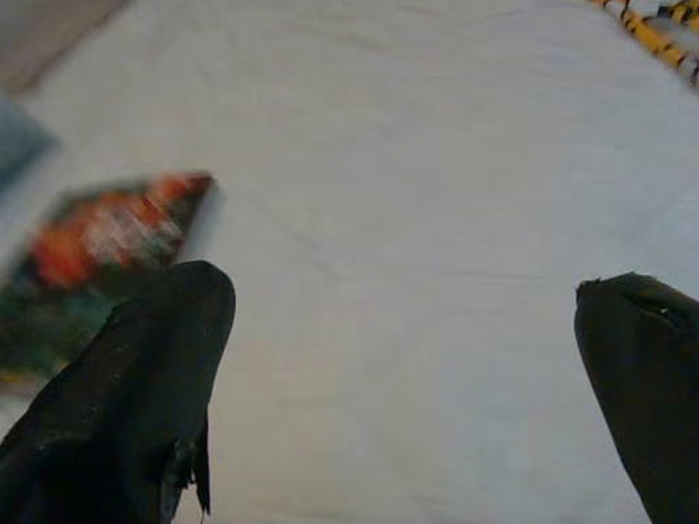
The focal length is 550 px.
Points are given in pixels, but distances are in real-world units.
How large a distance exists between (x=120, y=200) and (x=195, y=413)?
0.417 meters

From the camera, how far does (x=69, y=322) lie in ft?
1.200

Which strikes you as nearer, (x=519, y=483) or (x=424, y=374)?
(x=519, y=483)

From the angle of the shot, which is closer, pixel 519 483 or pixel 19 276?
pixel 519 483

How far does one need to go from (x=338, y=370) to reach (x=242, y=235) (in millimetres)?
154

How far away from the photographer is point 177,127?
579mm

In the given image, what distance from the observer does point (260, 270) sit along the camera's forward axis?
390mm

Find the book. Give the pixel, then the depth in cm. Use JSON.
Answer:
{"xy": [61, 275], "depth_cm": 40.2}

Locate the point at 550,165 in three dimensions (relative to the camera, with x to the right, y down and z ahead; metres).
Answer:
(0.159, -0.076, 0.428)

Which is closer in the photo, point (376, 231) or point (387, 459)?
point (387, 459)

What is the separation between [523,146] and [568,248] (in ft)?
0.420

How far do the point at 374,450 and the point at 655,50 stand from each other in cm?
49.1

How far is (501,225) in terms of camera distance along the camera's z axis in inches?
15.22

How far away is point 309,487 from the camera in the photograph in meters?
0.280

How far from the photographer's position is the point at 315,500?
0.277m

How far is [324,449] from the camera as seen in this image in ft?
0.949

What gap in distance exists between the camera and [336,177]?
462 millimetres

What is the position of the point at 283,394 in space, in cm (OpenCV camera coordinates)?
(-3.7, 7.6, 31.3)
